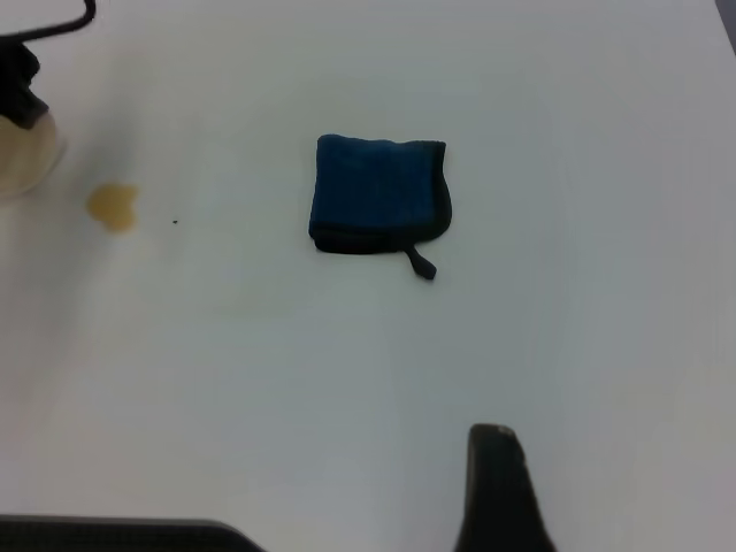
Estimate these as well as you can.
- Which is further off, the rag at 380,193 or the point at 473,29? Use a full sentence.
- For the rag at 380,193 versus the point at 473,29, the deeper object is the point at 473,29.
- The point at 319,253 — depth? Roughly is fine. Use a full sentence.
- Judging by eye, the point at 319,253 is 57 centimeters from the camera.
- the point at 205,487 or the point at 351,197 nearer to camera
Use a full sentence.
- Between the point at 205,487 and the point at 351,197, the one closer to the camera is the point at 205,487.
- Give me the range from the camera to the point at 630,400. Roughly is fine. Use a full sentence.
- The camera is separated from the point at 630,400 by 50 centimeters.
